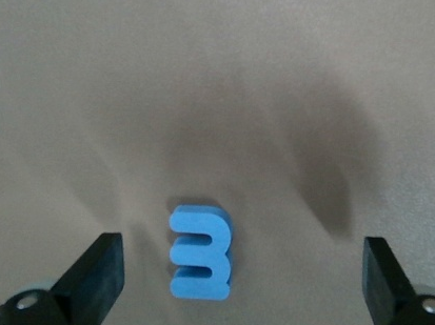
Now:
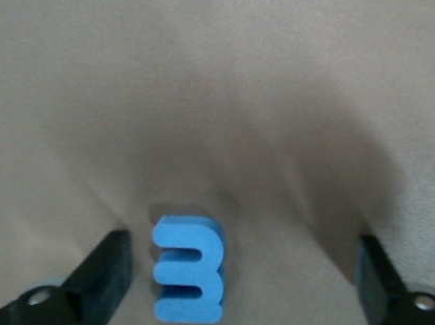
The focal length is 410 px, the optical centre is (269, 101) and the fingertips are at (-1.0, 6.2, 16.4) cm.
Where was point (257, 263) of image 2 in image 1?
[261, 248]
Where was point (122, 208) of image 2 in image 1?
[143, 198]
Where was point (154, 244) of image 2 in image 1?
[170, 230]
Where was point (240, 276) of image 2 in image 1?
[246, 258]
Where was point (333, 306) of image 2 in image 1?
[327, 288]
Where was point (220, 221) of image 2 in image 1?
[229, 210]
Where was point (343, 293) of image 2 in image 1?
[337, 277]
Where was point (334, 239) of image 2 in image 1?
[332, 227]
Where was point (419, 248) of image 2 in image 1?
[405, 238]
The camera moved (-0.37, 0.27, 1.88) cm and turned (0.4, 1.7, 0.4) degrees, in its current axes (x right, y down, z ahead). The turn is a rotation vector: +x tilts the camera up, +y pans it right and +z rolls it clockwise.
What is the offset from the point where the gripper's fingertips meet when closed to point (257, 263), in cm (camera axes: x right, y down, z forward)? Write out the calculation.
In image 1: (261, 248)
Lens distortion: small
With the camera's turn undone = (261, 248) rotated by (-0.4, -1.7, -0.4) degrees = (250, 251)
Shift in y = 251 − 263 = -12 px
Pixels from centre = 251 − 101 = 150 px
Depth = (focal length × move down − pixels from centre × move ahead) / shift = (410 × 0.27 − 150 × 1.88) / (-12) = (110.7 − 282) / (-12) = -171.3 / (-12) = 14.3 cm
Right of the camera = (x − centre x) × depth / focal length = (257 − 269) × 14.3 / 410 = -0.4 cm
Down from the camera = (y − centre y) × depth / focal length = (263 − 101) × 14.3 / 410 = 5.7 cm
Offset = (right, down, depth) − fingertips = (-0.4, 5.7, 14.3) − (-1.0, 6.2, 16.4) = (0.6, -0.5, -2.1) cm
If I closed now, would that point be between the fingertips? yes
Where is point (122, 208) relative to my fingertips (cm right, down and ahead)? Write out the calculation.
In image 1: (143, 198)
Lens distortion: small
With the camera's turn undone = (143, 198) rotated by (-0.4, -1.7, -0.4) degrees = (130, 203)
Shift in x = 130 − 122 = 8 px, too small to triangulate
Depth ≈ 14.4 cm
Right of the camera = (x − centre x) × depth / focal length = (122 − 269) × 14.4 / 410 = -5.2 cm
Down from the camera = (y − centre y) × depth / focal length = (208 − 101) × 14.4 / 410 = 3.8 cm
Offset = (right, down, depth) − fingertips = (-5.2, 3.8, 14.4) − (-1.0, 6.2, 16.4) = (-4.2, -2.4, -2.0) cm
If I closed now, would that point be between the fingertips? no
